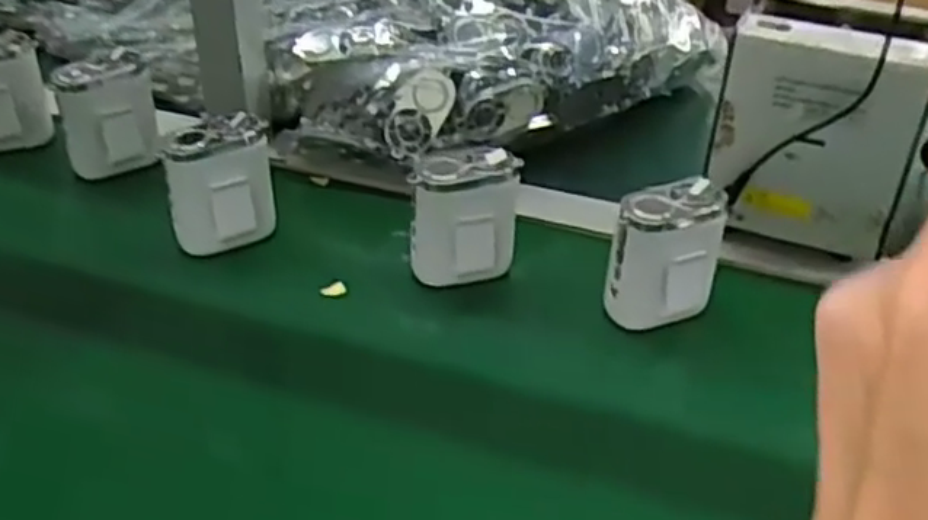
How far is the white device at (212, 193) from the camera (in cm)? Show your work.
Endpoints: (218, 115), (218, 253)
True size ≈ 9.3 cm
Size in the image = 253 - 115 = 138 px
Focal length ≈ 930 px
Depth = focal length · true size / size in the image = 930 · 9.3 / 138 = 62.7 cm
